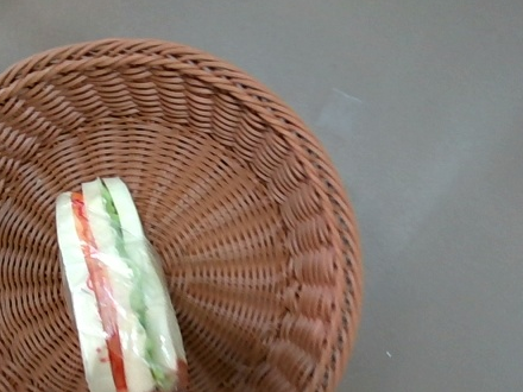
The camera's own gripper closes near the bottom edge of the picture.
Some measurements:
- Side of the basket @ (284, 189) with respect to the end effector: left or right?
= right
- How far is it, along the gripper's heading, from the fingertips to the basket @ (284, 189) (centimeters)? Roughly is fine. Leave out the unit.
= 15
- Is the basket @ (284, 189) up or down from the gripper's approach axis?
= up
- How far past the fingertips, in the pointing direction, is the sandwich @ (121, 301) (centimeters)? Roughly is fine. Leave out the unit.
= 8
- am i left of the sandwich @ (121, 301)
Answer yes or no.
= No
